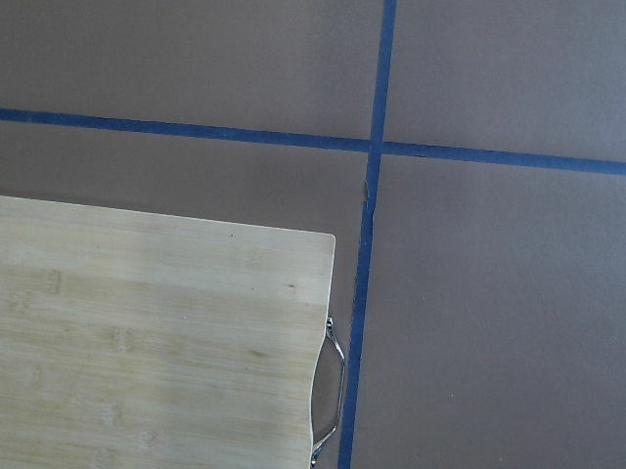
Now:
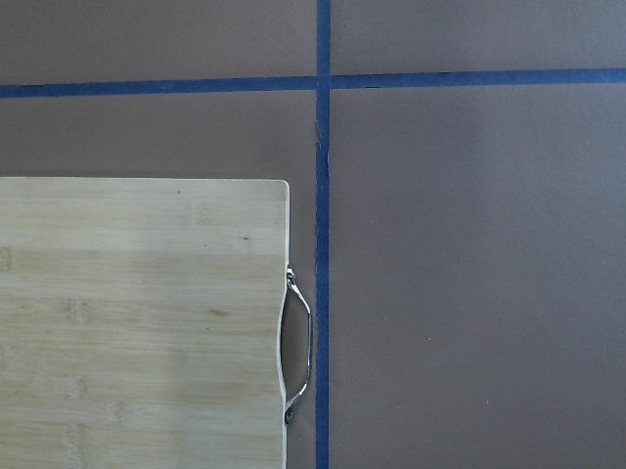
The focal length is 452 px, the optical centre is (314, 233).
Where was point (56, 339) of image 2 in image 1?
[96, 365]
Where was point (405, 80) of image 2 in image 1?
[451, 153]
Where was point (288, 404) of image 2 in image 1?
[314, 446]
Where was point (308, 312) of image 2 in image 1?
[343, 360]
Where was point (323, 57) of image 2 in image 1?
[377, 123]
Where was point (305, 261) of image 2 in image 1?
[343, 311]
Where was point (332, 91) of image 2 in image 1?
[382, 155]
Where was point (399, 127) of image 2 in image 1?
[442, 196]
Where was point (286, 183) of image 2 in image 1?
[333, 237]
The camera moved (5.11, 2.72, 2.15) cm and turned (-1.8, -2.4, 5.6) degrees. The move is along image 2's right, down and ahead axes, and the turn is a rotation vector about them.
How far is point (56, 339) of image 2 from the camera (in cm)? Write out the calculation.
Match in image 1: (96, 365)
Lens distortion: small
With the camera's turn undone = (96, 365) rotated by (1.8, 2.4, -5.6) degrees = (133, 367)
Shift in x = 133 - 56 = 77 px
Pixels from centre = 133 - 314 = -181 px
Depth = (focal length × move right - pixels from centre × move ahead) / shift = (452 × 5.11 - (-181) × 2.15) / 77 = (2309.72 - (-389.15)) / 77 = 2698.87 / 77 = 35.1 cm
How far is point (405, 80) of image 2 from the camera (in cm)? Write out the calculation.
Match in image 1: (451, 153)
Lens distortion: small
With the camera's turn undone = (451, 153) rotated by (1.8, 2.4, -5.6) degrees = (464, 123)
Shift in x = 464 - 405 = 59 px
Pixels from centre = 464 - 314 = 150 px
Depth = (focal length × move right - pixels from centre × move ahead) / shift = (452 × 5.11 - 150 × 2.15) / 59 = (2309.72 - 322.5) / 59 = 1987.22 / 59 = 33.7 cm
